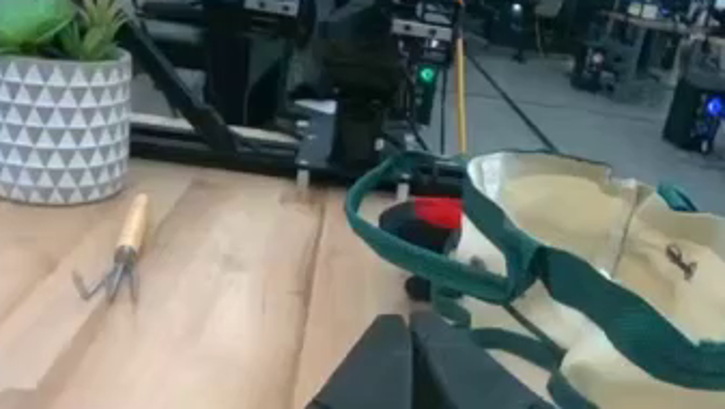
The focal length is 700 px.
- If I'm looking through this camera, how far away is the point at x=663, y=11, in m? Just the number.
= 5.639
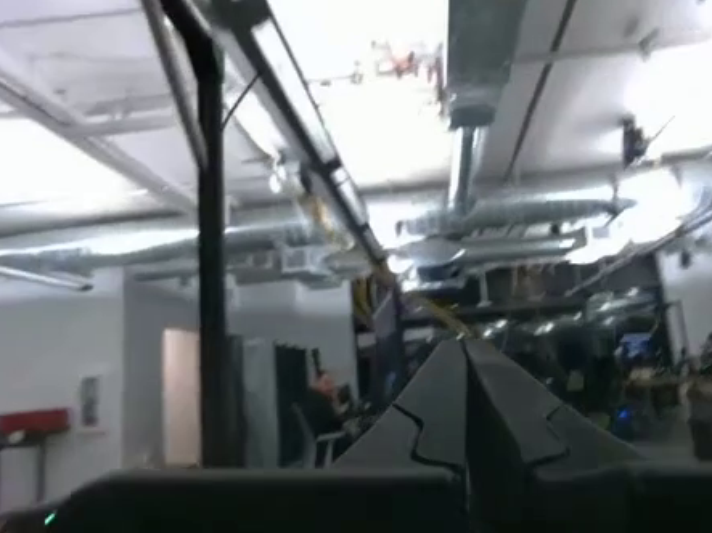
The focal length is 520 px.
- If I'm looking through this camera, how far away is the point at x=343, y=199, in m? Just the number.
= 3.153
